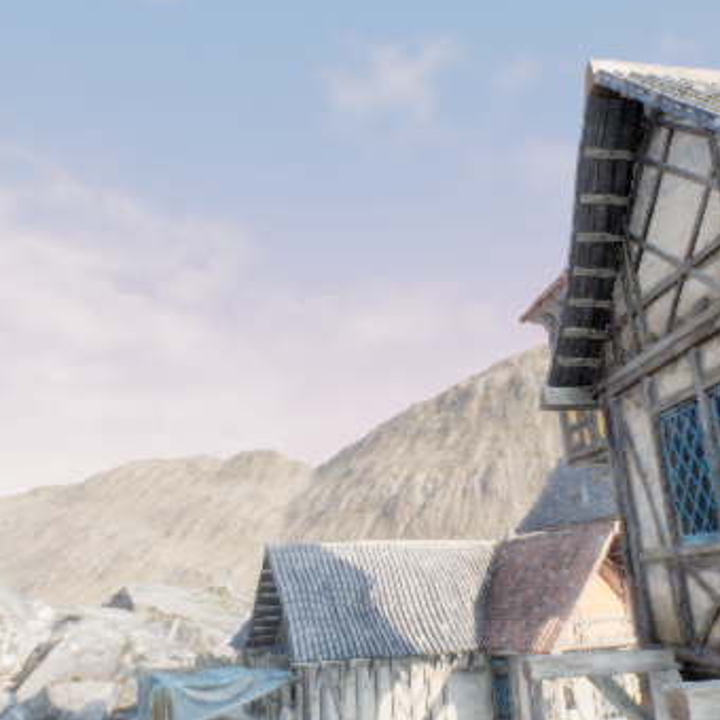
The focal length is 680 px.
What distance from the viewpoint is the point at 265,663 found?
21851 millimetres

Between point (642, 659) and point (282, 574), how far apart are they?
13342 mm

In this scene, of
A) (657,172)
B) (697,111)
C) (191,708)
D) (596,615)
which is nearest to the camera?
(697,111)

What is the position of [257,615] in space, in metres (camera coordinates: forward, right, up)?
(19.99, -2.98, -7.61)

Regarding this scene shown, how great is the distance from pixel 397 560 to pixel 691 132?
16.1m

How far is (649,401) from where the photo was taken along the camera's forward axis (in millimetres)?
7045

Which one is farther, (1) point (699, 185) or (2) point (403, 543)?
(2) point (403, 543)

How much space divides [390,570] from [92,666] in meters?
16.2

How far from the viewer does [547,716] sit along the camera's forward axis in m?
16.0

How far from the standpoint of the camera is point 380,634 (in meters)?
17.6

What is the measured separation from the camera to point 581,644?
1675cm

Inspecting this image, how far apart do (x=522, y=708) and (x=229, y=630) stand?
869 inches

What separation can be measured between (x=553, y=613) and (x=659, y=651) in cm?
1073

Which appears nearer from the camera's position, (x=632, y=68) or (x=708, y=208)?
(x=708, y=208)

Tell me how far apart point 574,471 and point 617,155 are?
20169mm

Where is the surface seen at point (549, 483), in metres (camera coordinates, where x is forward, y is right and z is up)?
(26.75, 7.71, -5.03)

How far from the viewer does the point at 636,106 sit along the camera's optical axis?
24.2 ft

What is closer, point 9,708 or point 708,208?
point 708,208

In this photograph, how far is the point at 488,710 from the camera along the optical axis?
18.0 m

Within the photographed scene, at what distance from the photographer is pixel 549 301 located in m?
12.6

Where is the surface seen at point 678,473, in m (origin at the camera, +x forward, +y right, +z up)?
(6.55, 3.19, -1.14)

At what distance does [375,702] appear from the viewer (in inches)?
668

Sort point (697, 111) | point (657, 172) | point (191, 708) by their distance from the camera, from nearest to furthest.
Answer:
point (697, 111) → point (657, 172) → point (191, 708)
